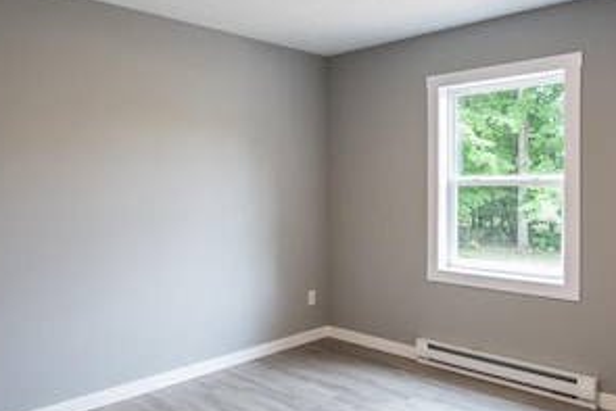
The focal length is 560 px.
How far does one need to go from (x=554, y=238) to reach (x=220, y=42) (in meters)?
2.68

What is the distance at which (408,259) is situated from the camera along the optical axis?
433 centimetres

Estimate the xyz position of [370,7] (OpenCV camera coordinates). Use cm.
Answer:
(39, -125, 351)

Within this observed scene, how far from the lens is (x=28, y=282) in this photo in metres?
3.10

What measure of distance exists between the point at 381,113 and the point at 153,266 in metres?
2.11

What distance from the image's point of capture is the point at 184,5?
3463 mm

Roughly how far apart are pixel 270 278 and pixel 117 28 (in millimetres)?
2158

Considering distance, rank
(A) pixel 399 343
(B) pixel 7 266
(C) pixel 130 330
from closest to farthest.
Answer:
(B) pixel 7 266 < (C) pixel 130 330 < (A) pixel 399 343

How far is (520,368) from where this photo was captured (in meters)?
3.66

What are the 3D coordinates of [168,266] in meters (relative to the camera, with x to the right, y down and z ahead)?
(-0.95, 0.41, 3.78)

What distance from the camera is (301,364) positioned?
421cm

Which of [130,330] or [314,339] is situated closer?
[130,330]

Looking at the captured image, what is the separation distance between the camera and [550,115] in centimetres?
364

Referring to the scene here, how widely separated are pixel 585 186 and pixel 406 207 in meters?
1.31

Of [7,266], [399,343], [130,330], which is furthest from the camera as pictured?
[399,343]

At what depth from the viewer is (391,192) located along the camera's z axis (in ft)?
14.5

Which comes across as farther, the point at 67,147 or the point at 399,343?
the point at 399,343

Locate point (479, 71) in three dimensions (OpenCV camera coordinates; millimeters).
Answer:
(1175, -921, 3845)

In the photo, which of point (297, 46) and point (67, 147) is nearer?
point (67, 147)

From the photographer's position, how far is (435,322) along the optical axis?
417 cm

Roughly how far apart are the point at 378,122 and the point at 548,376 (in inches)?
86.4

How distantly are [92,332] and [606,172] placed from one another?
10.6ft

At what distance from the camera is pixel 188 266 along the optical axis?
3.90 metres
